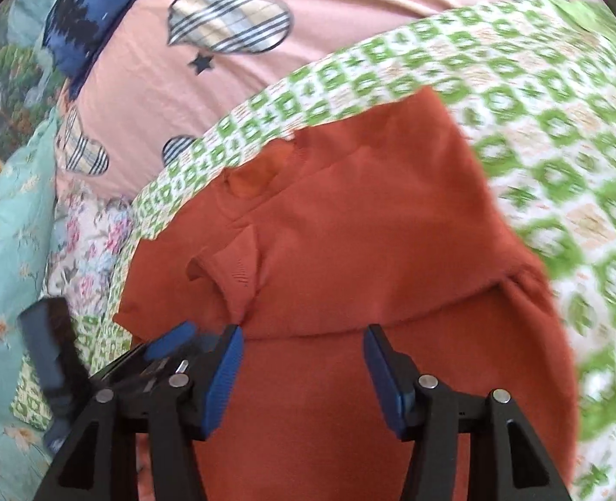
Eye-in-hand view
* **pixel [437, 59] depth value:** 240 mm
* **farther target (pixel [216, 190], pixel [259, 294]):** Pixel [216, 190]
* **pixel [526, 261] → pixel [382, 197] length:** 133 mm
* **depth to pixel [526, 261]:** 108 mm
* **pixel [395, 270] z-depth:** 179 mm
